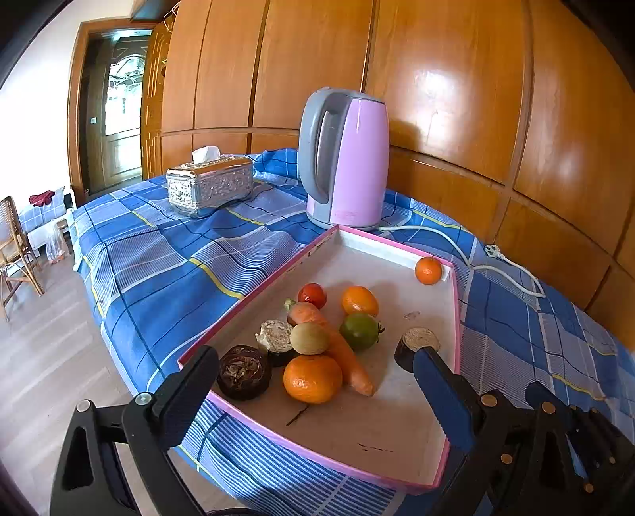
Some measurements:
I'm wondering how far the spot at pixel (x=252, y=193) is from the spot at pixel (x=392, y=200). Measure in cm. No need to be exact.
Roughly 33 cm
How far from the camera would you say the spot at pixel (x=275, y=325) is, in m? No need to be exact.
Roughly 0.19 m
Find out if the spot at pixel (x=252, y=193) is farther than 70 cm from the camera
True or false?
False
